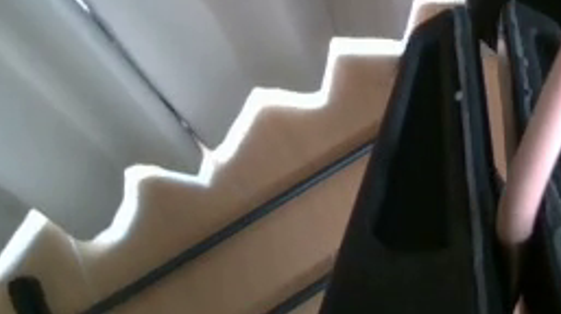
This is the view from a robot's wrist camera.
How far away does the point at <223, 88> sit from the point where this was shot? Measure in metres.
The depth is 1.253 m.
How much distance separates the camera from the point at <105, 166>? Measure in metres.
Approximately 1.268 m.
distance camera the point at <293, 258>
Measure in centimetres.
I'd say 128.3 cm.
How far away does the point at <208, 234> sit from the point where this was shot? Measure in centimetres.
132.2 cm.
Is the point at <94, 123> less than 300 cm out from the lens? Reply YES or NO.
YES
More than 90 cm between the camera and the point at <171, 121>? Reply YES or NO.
YES
